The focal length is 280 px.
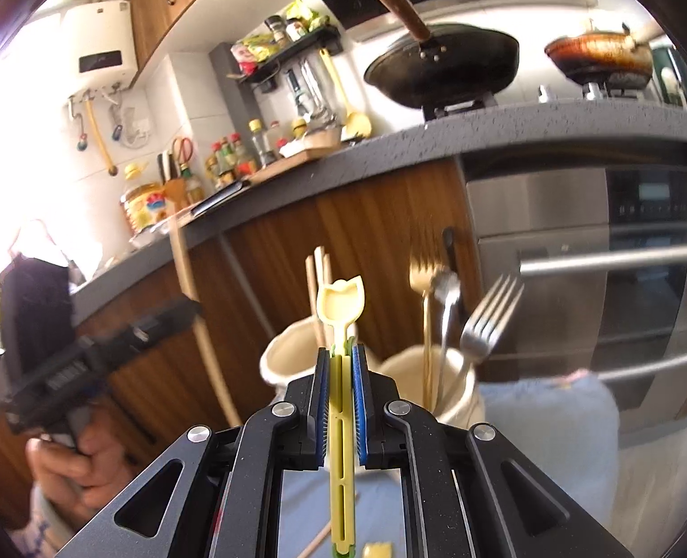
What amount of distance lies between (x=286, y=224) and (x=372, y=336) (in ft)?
0.837

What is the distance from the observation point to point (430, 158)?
11.33 inches

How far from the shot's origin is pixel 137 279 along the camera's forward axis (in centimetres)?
36.5

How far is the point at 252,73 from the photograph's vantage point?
755 mm

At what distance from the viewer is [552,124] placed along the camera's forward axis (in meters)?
0.198

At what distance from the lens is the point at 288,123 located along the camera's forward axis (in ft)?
3.048

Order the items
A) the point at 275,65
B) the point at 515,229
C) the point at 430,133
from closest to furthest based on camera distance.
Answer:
the point at 430,133 < the point at 515,229 < the point at 275,65

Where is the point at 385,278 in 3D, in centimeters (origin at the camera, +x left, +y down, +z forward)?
(-6.6, -0.1, 43.1)

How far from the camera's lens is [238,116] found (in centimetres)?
91.7

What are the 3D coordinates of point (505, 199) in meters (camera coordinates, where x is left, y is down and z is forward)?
(-0.201, -0.101, 0.292)

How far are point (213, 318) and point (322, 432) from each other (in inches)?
20.25

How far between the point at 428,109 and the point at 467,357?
0.516 m

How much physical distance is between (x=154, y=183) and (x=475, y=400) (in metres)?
1.044

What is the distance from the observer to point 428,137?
0.275 meters

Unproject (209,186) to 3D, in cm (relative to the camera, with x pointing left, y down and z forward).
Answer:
(47.4, -33.2, 86.1)

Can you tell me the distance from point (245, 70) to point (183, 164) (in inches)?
16.13

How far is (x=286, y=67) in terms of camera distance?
2.526ft

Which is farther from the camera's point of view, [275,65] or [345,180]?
[275,65]

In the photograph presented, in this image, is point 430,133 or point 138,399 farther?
point 138,399

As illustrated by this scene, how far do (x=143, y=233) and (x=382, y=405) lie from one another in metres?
0.734

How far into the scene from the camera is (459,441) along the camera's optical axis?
0.064 m

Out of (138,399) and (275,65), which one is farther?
(275,65)

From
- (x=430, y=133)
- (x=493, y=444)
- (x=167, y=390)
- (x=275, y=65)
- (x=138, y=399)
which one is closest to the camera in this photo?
(x=493, y=444)
